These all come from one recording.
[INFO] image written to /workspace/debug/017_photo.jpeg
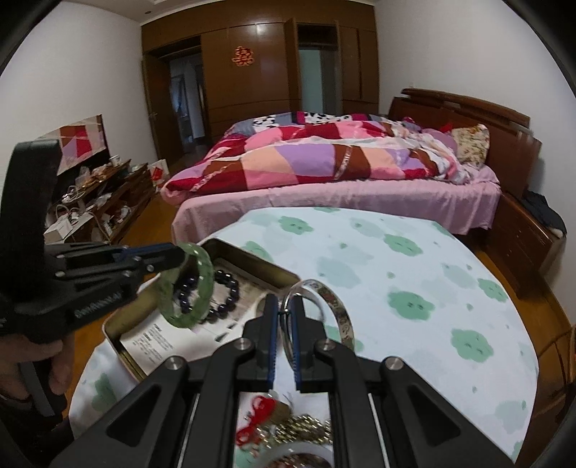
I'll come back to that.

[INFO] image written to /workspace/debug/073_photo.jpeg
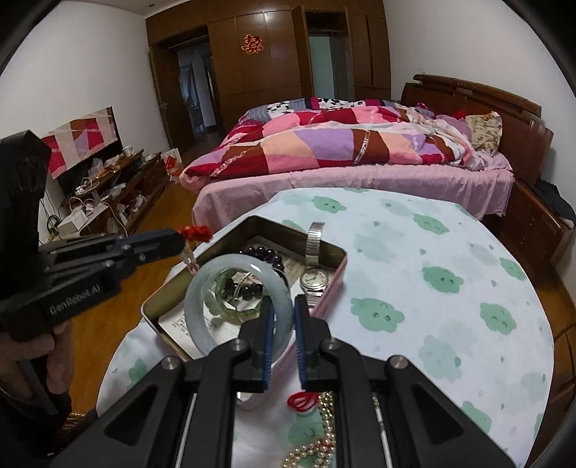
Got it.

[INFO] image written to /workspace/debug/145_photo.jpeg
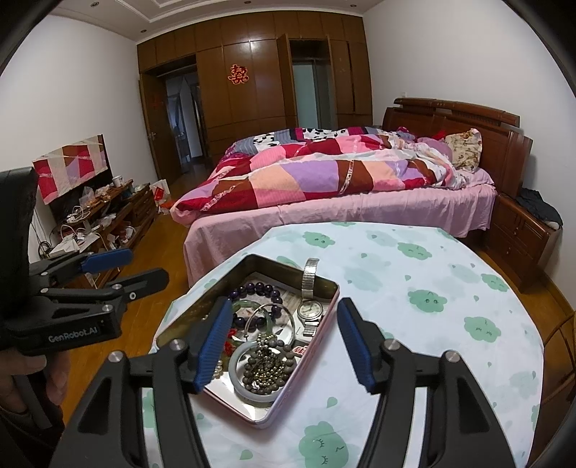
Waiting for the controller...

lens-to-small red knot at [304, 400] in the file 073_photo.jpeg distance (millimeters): 163
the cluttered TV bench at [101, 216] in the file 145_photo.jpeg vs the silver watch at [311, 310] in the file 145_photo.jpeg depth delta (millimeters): 1061
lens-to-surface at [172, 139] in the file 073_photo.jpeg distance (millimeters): 2809
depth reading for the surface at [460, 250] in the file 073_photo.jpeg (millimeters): 263
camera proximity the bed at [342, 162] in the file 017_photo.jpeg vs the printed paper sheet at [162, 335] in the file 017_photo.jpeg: printed paper sheet
